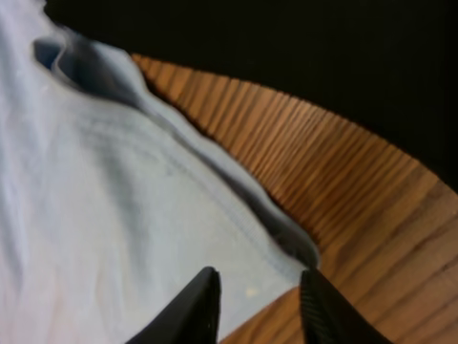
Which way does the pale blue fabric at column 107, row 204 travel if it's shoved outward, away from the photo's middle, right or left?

Left

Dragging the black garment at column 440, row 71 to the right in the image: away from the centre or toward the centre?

Away from the centre

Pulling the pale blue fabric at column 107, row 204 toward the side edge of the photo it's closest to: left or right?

Left

